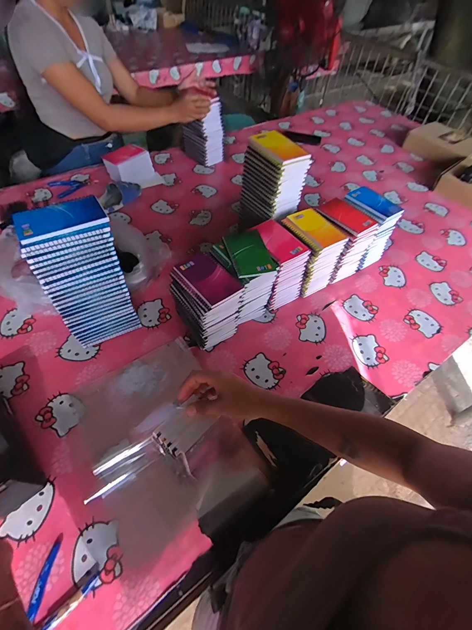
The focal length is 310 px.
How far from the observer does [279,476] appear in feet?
1.79

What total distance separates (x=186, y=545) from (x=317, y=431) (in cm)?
27.7

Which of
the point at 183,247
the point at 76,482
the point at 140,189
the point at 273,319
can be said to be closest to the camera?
the point at 76,482

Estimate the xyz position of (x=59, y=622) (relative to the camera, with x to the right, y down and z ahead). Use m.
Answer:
(-0.238, 0.415, 0.412)

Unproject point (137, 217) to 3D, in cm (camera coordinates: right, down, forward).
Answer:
(-31.1, -31.0, 96.9)

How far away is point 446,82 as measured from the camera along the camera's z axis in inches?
58.99

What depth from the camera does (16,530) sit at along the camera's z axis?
0.48 meters

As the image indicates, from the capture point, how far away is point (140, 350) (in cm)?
67.6

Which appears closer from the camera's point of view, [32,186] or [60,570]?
[60,570]

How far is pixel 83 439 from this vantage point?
1.848ft

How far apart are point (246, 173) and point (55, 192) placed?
0.69 meters

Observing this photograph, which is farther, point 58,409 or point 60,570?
point 58,409

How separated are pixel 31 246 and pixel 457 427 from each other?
2.04m

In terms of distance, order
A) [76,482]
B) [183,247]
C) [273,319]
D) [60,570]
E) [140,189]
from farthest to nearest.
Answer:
[140,189], [183,247], [273,319], [76,482], [60,570]

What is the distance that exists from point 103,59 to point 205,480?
56.03 inches

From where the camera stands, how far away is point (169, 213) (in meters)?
1.00

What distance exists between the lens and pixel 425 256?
949mm

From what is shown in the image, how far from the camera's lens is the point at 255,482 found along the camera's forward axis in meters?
0.54

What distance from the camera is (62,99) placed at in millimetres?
984

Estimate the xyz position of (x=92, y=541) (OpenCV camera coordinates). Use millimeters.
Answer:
(-223, 352, 475)

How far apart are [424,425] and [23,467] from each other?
183.7cm

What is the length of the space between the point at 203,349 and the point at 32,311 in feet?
1.39

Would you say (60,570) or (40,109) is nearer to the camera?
(60,570)
